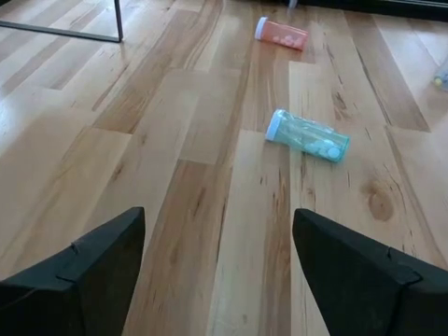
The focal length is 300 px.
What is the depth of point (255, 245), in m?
0.192
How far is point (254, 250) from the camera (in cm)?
19.0
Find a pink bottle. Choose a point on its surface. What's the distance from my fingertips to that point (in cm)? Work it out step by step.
Where the fingertips would meet: at (226, 223), depth ~ 11.0 cm
Pink bottle: at (282, 34), depth ~ 37.9 cm
Ahead = object depth - fingertip depth = 37.9 - 11.0 = 26.9 cm
Right of the fingertips ~ 9.6 cm
Down from the fingertips ~ -19.1 cm
Straight-line distance = sqrt(ahead**2 + right**2 + down**2) = sqrt(26.9**2 + 9.6**2 + (-19.1)**2) = 34.4 cm
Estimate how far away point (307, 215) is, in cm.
9.9
